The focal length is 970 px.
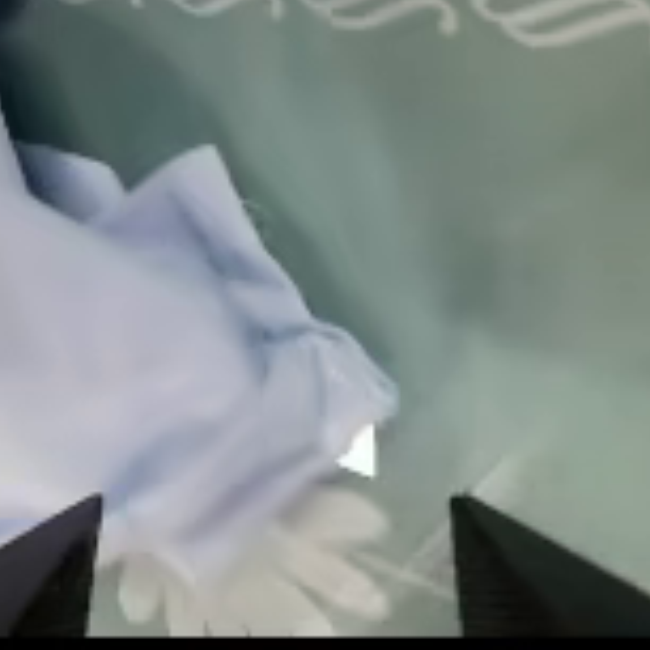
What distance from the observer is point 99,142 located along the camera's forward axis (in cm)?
21.8

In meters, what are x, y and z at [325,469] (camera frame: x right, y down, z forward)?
(0.000, 0.032, 0.214)

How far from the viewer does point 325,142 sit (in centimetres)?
18.4

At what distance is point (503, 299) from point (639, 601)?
5.5 centimetres

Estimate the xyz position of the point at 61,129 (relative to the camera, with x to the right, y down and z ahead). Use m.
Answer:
(-0.061, -0.046, 0.224)

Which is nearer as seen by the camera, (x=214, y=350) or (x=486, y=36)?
(x=486, y=36)

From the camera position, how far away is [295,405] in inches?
8.23

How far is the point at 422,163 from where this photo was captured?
0.174m

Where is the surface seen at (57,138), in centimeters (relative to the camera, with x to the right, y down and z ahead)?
(-6.3, -4.4, 22.6)

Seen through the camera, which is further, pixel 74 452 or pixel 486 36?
pixel 74 452

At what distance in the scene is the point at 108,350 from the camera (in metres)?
0.210

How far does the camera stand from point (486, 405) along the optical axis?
0.604ft

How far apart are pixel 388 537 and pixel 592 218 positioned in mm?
86

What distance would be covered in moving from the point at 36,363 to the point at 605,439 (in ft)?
0.391

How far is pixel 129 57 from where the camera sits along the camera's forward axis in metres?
0.204

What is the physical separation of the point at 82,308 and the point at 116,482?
0.043 m

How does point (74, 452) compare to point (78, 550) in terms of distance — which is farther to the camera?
point (74, 452)

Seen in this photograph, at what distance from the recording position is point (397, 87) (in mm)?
172

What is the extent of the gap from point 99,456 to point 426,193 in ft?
0.324

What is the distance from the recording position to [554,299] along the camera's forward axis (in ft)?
0.553

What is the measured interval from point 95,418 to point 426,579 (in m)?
0.081
